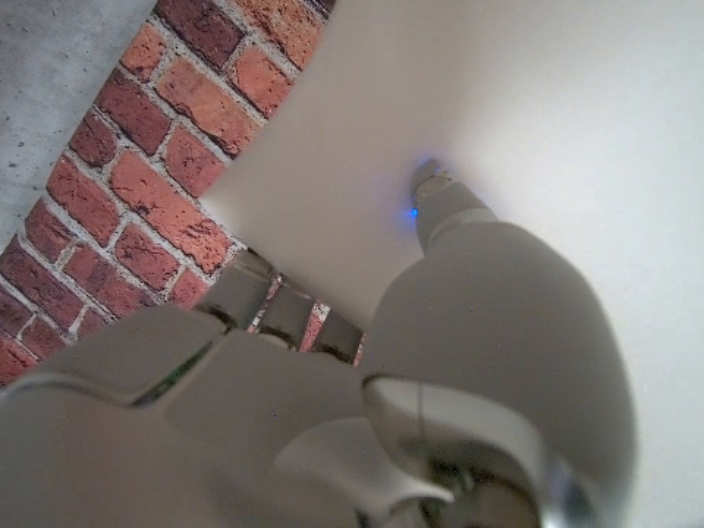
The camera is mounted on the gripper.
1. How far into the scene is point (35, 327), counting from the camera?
0.493 meters.
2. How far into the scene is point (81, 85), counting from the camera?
0.504 meters.
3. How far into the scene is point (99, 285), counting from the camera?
0.473 meters.
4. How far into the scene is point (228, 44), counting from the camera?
0.426 meters.
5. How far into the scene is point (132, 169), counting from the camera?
0.452 meters.
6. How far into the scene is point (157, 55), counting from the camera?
0.433 meters.
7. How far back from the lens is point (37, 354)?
0.496 meters.
